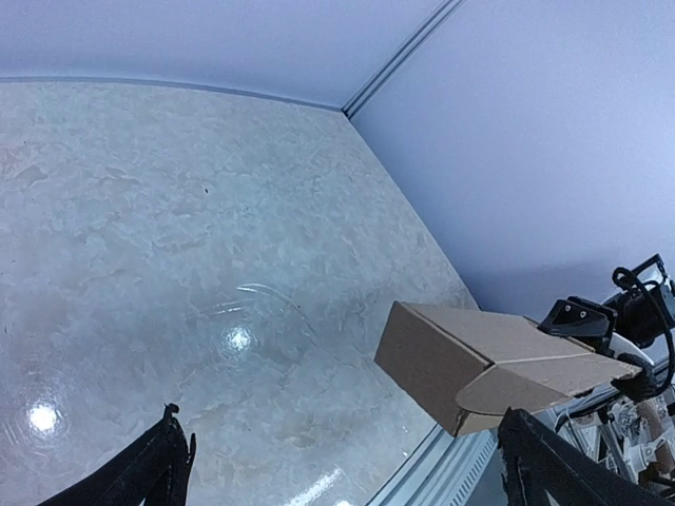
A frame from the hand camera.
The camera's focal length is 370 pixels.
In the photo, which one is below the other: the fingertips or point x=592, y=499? Point x=592, y=499.
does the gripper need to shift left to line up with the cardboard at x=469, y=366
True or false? False.
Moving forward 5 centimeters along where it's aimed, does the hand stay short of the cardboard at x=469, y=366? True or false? True.
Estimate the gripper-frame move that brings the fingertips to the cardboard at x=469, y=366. 7.2 centimeters right, 5.4 centimeters down, 8.3 centimeters forward.
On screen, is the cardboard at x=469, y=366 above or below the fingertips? Above.
